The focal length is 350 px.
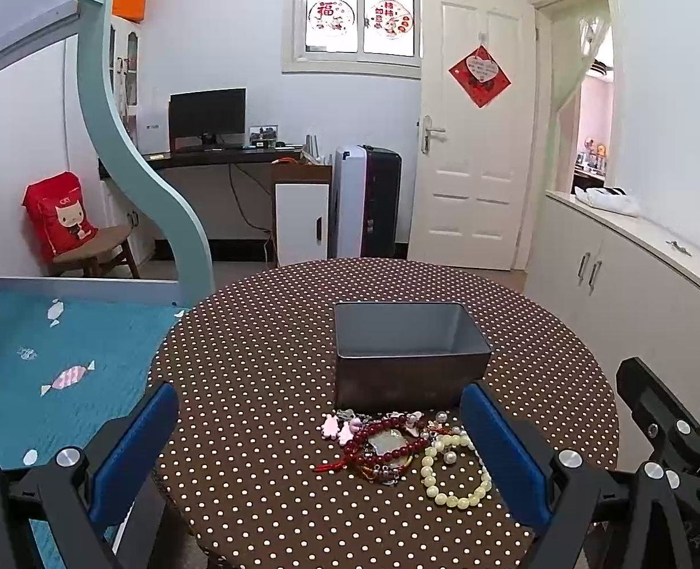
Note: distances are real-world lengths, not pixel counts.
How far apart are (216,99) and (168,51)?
0.55m

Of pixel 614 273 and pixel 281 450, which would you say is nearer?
pixel 281 450

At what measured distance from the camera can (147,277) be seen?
82.55 inches

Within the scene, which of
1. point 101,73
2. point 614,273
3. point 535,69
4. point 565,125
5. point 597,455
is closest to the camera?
point 597,455

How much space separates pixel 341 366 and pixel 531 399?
22.1 centimetres

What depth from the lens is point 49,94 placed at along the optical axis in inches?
46.18

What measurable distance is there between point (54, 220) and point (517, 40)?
3.00 m

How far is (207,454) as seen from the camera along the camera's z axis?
0.840 ft

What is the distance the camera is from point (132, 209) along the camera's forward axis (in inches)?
79.46

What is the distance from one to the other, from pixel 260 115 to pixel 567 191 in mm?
2344

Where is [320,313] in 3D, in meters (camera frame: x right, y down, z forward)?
(-0.040, 0.040, 0.481)

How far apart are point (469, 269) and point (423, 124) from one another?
108.5 cm

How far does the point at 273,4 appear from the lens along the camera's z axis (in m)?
1.71

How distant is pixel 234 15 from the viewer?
1.71 meters

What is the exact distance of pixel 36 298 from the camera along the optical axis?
0.90m

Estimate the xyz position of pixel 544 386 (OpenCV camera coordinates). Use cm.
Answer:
(23.0, 11.8, 35.4)

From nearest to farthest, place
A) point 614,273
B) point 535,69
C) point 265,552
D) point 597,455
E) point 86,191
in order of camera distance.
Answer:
point 265,552
point 597,455
point 614,273
point 86,191
point 535,69

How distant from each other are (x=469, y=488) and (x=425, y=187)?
7.180 ft

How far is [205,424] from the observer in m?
0.28

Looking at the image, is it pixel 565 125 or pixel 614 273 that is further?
pixel 565 125

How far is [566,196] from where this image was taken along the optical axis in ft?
4.05

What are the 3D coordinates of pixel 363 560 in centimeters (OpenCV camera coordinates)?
(1.4, 18.8, 18.5)

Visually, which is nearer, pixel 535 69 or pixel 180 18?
pixel 180 18
